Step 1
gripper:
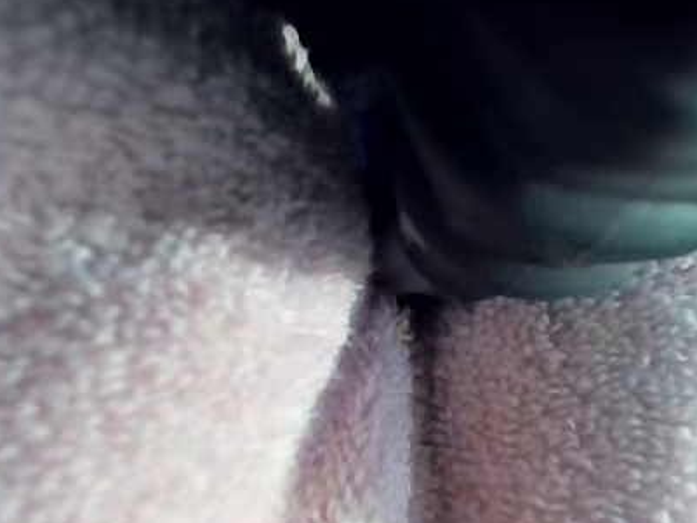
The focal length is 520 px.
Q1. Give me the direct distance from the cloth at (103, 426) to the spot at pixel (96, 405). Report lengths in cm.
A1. 0.3cm

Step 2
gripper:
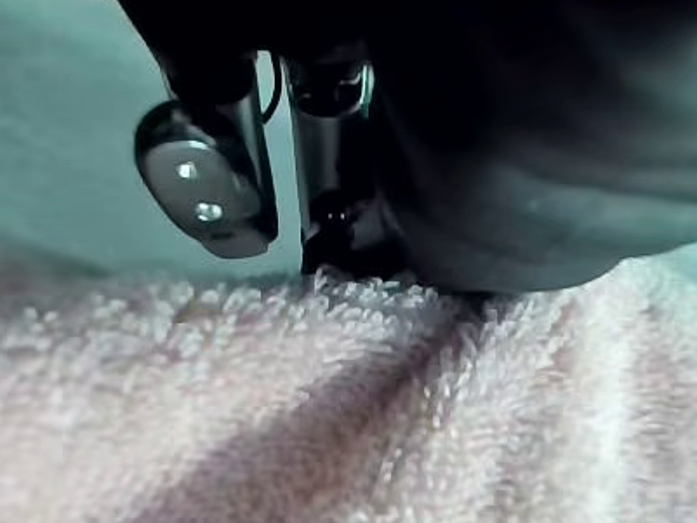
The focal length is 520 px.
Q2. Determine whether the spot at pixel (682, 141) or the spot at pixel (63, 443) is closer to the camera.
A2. the spot at pixel (682, 141)

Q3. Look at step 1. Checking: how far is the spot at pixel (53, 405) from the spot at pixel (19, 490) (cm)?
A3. 1.1cm

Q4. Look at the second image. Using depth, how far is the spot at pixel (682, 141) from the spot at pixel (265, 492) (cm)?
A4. 8.6cm

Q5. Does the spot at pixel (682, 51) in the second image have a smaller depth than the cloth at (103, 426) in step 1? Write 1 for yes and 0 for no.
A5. 1

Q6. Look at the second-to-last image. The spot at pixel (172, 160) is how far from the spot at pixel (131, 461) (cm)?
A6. 4.3cm

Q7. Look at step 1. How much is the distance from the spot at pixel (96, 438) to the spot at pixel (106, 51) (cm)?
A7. 5.2cm

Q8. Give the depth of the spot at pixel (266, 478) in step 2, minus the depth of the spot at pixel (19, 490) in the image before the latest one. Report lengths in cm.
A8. 2.4cm

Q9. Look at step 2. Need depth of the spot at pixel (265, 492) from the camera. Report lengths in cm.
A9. 9.3cm

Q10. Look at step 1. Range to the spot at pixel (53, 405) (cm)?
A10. 7.4cm

